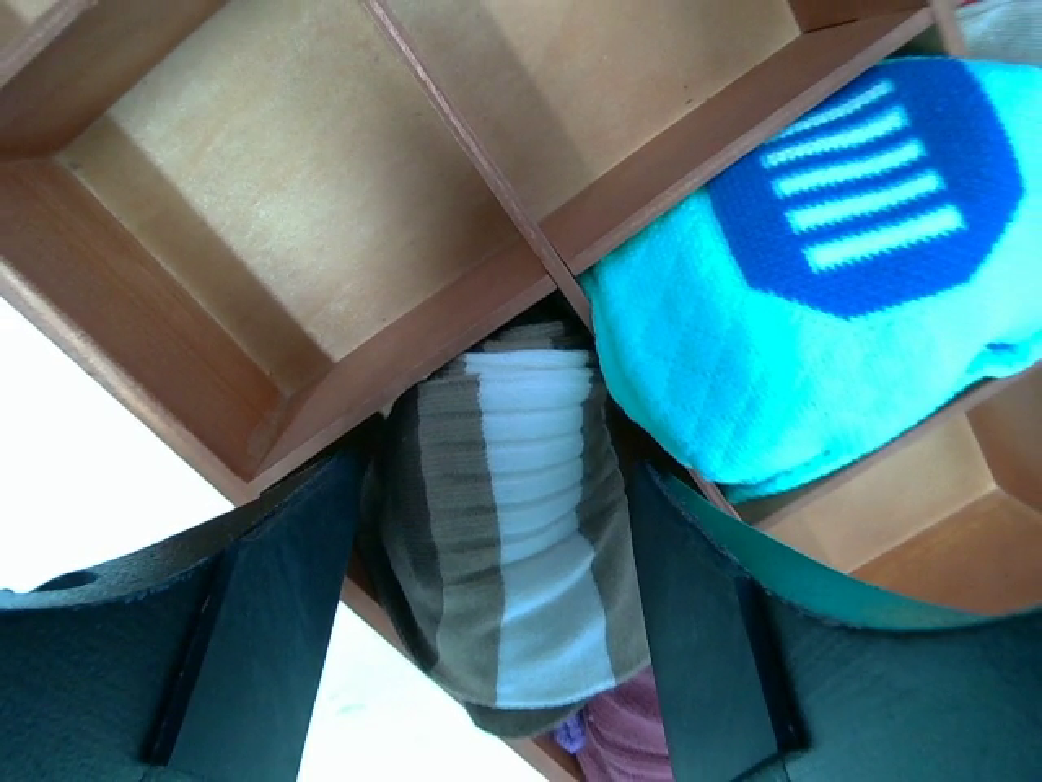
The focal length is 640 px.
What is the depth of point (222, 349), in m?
0.17
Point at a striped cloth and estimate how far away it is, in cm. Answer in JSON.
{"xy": [497, 517], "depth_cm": 13.7}
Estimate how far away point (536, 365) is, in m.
0.13
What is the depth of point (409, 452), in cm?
13.7
